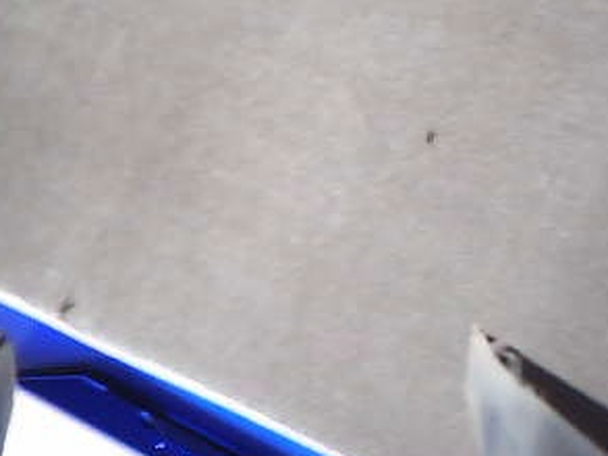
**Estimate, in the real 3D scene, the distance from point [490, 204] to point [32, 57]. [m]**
0.207

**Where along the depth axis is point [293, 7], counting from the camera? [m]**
0.399

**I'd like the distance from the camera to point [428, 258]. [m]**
0.364

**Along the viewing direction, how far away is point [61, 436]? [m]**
0.365

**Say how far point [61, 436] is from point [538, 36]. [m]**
0.249

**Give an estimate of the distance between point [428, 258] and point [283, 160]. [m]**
0.070

